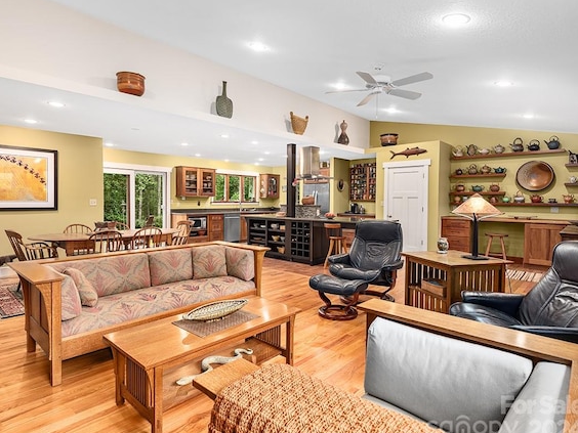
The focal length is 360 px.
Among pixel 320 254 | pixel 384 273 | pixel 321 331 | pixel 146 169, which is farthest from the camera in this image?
pixel 146 169

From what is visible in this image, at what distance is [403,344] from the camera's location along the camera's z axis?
150 centimetres

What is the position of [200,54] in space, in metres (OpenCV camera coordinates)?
(-1.18, -2.15, 4.70)

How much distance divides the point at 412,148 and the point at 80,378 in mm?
7135

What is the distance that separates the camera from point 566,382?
1.17 metres

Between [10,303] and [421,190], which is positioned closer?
[10,303]

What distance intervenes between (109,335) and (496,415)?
6.66 feet

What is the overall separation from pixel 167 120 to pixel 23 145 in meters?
2.75

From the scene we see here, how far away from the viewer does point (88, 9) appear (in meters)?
3.54

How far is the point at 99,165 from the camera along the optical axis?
6.59 m

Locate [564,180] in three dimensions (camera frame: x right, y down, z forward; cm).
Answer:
(532, -70, 710)

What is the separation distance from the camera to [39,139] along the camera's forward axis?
19.1ft

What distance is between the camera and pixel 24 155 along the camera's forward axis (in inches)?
223

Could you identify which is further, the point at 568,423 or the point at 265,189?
the point at 265,189

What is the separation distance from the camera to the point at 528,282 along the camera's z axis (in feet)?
18.6

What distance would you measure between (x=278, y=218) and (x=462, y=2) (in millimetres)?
5321

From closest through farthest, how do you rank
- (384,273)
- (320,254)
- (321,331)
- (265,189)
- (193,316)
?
(193,316), (321,331), (384,273), (320,254), (265,189)

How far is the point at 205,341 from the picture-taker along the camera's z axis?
6.97ft

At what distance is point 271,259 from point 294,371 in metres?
6.48

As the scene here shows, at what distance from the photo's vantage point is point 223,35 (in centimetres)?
385

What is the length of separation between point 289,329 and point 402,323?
1141 mm

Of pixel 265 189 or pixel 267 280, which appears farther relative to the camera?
pixel 265 189

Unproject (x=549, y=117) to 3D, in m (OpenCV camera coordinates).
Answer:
(3.95, -1.51, 5.53)
